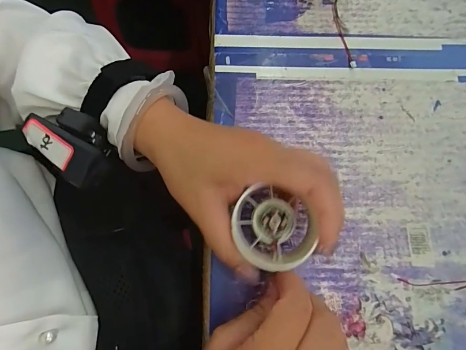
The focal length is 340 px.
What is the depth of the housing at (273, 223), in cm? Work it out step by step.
Edge pixels: (269, 186), (269, 273)
Physical size ≈ 5.5 cm
Size in the image = 273 − 186 = 87 px
Depth = focal length × physical size ÷ size in the image = 340 × 5.5 ÷ 87 = 21.5 cm
